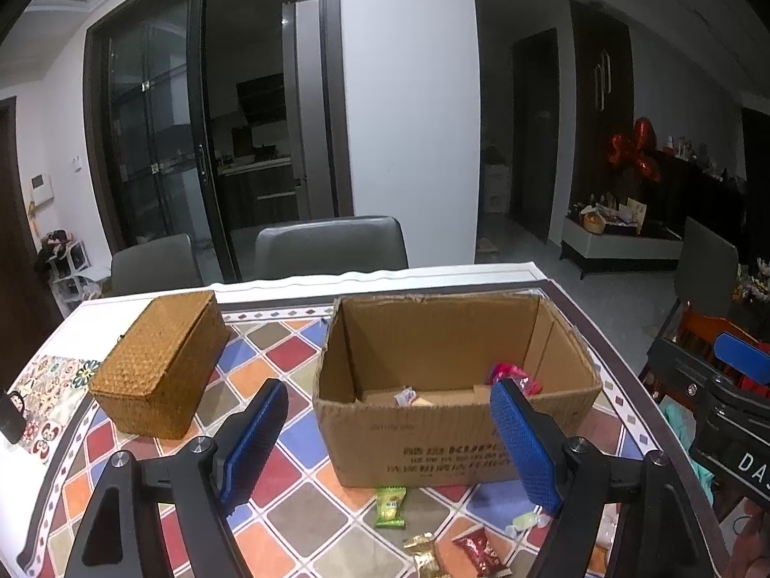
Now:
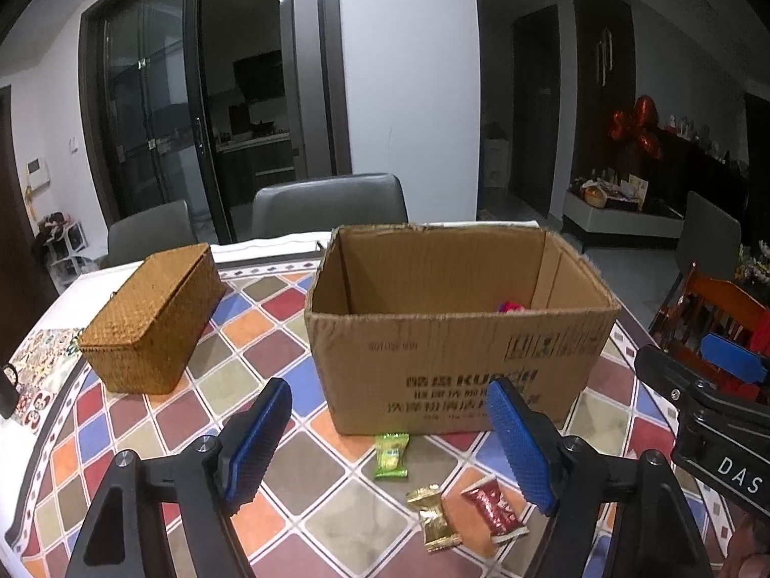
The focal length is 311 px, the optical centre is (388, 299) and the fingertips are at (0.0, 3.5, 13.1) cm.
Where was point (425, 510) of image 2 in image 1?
[419, 554]
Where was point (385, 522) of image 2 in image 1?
[384, 564]
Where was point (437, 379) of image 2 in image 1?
[431, 449]
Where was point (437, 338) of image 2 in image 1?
[431, 421]
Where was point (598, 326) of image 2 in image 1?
[580, 402]
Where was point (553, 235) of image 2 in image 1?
[546, 302]
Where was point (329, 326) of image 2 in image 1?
[334, 411]
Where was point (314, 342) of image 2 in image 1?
[321, 419]
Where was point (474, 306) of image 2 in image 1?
[468, 366]
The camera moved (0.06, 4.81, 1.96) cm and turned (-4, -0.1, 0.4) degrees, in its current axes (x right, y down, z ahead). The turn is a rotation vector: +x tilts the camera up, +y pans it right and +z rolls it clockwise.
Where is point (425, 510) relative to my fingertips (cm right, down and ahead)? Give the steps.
Same point in image 1: (419, 554)
Lens distortion: too large to triangulate
Depth by eye ~ 20.8 cm
Right of the camera ~ 3.0 cm
Down from the camera ~ 17.0 cm
Offset = (right, down, depth) - fingertips = (3.0, 17.0, 20.8) - (0.0, 3.5, 13.1) = (3.0, 13.5, 7.7) cm
Would closing now pinch that exact spot? no
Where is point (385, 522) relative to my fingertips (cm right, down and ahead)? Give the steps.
Same point in image 1: (384, 564)
Lens distortion: too large to triangulate
Depth by eye ~ 21.0 cm
Right of the camera ~ -0.3 cm
Down from the camera ~ 18.5 cm
Offset = (right, down, depth) - fingertips = (-0.3, 18.5, 21.0) - (0.0, 3.5, 13.1) = (-0.3, 15.0, 7.9) cm
Would closing now pinch that exact spot? no
